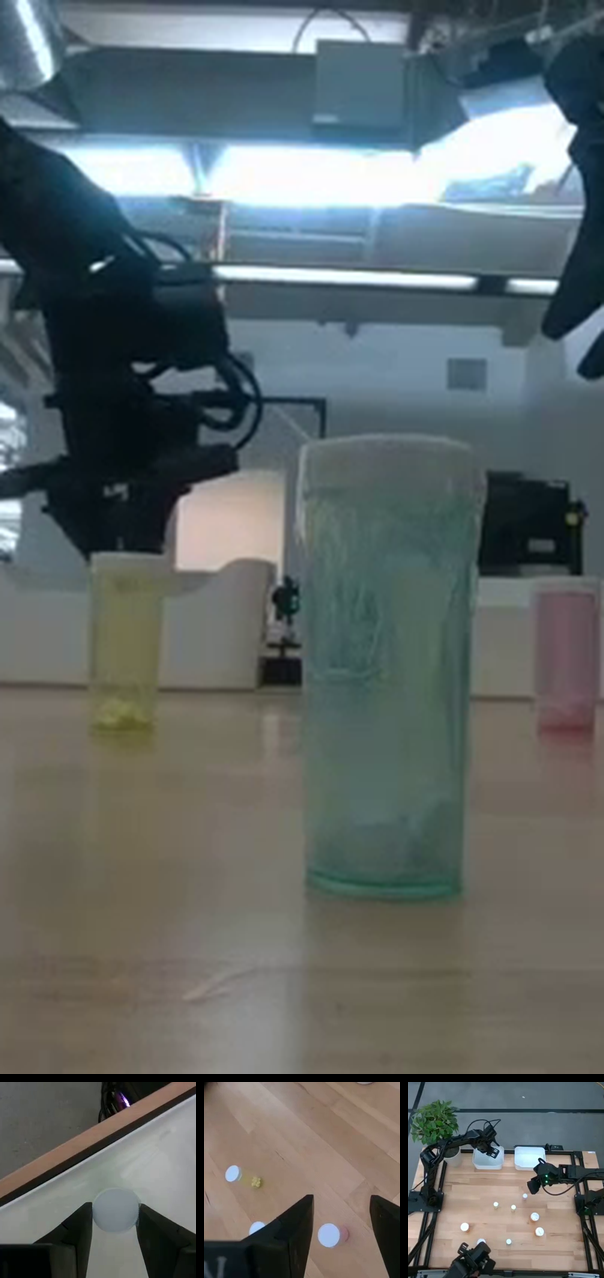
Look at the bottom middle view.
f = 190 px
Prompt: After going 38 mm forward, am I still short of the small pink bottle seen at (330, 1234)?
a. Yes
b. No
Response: a. Yes

